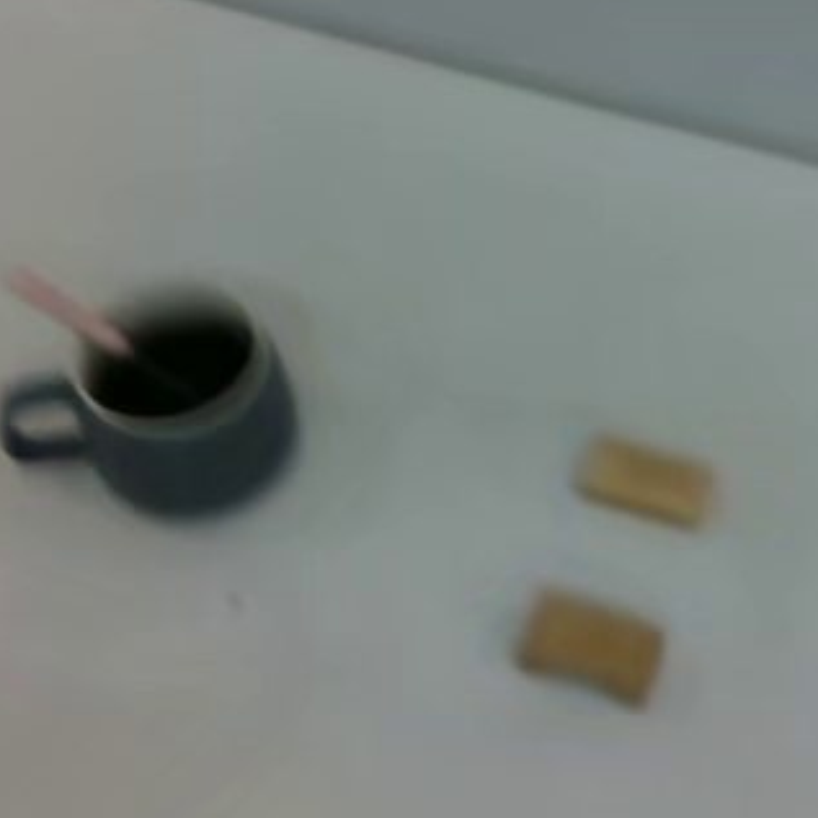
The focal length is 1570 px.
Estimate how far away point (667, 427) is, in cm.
77.3
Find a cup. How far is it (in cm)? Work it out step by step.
Position in the image: (192, 445)
Endpoints: (106, 354), (223, 508)
Span in pixels = sqrt((223 - 106)**2 + (508 - 354)**2) = 193 px
Real span ~ 8.7 cm
Depth = focal length * real span / span in pixels = 1570 * 8.7 / 193 = 70.8 cm
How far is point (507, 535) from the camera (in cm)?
73.3
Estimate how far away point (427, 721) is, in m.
0.682
